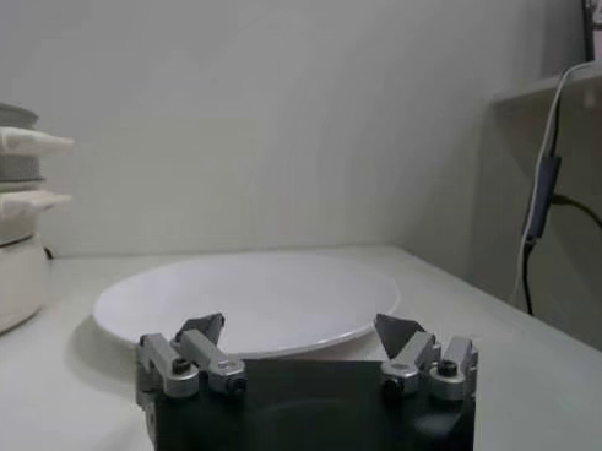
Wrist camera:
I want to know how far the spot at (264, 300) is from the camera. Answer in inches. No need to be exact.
Estimated at 19in.

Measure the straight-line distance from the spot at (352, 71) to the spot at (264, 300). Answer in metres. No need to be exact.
The distance is about 0.49m.

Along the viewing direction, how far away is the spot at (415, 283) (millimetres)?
Roughly 552mm.

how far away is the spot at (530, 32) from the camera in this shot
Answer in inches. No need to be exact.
Close to 32in.

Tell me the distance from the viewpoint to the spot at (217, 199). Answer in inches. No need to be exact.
30in or so.

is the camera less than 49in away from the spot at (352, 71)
yes

